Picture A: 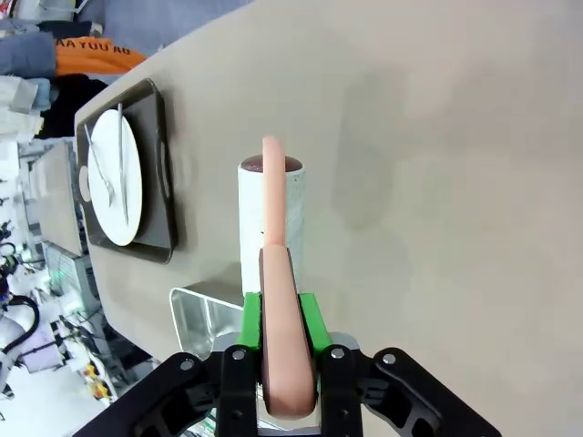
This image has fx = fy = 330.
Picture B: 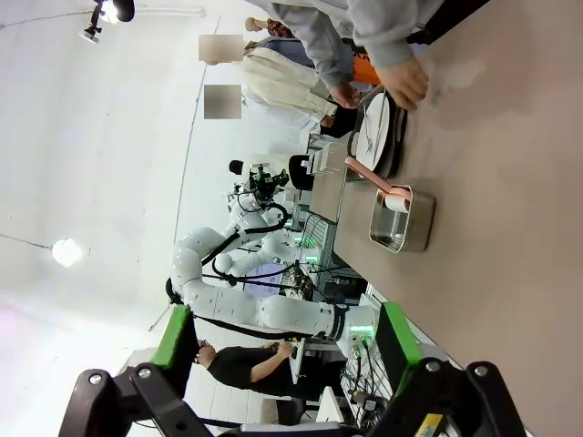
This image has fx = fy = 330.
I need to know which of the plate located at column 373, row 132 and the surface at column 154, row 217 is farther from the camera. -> surface at column 154, row 217
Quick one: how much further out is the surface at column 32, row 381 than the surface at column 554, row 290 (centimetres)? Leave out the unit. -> 208.3
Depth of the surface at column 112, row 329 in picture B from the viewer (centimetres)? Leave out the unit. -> 394.5
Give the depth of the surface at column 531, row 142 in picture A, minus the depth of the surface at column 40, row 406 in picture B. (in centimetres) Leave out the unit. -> -192.5
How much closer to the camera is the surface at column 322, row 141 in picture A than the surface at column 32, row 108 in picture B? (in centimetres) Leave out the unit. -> 333.6
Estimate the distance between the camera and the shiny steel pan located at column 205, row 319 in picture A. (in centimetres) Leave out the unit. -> 48.3
